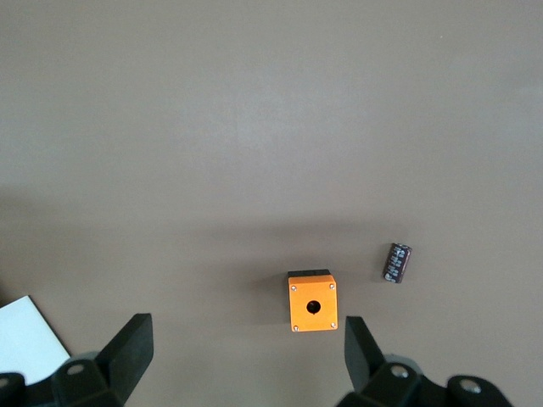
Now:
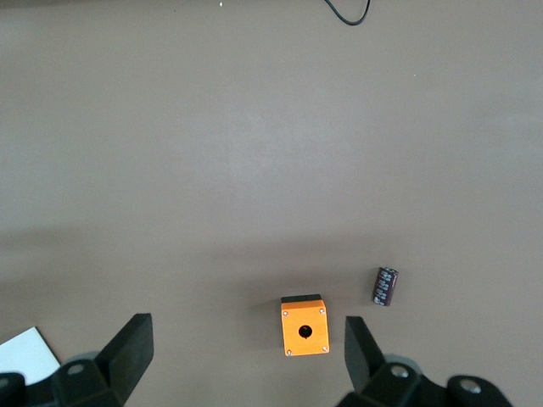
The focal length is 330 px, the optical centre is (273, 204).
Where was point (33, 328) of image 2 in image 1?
[26, 297]
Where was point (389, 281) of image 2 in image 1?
[402, 258]
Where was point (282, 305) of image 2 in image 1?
[290, 280]
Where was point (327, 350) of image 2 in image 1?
[335, 327]
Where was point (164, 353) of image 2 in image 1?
[164, 326]
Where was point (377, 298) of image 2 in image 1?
[388, 275]
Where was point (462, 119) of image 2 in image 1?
[490, 87]
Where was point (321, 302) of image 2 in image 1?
[331, 277]
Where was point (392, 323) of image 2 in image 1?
[402, 301]
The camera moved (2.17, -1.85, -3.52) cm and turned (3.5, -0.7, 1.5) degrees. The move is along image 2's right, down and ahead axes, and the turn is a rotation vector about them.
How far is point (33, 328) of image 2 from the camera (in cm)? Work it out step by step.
In image 1: (26, 297)
Lens distortion: small
With the camera's turn undone = (26, 297) rotated by (-3.5, 0.7, -1.5) degrees = (30, 325)
Parallax in x = 30 - 33 = -3 px, too small to triangulate
Depth by eye ≈ 58.5 cm
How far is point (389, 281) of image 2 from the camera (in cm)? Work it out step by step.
In image 1: (402, 258)
Lens distortion: small
With the camera's turn undone = (402, 258) rotated by (-3.5, 0.7, -1.5) degrees = (410, 276)
Parallax in x = 410 - 389 = 21 px
Pixels from centre = 410 - 273 = 137 px
Depth = (focal length · move right - pixels from centre · move ahead) / parallax = (330 · 2.17 - 137 · (-3.52)) / 21 = (716.1 - (-482.24)) / 21 = 1198.34 / 21 = 57.1 cm
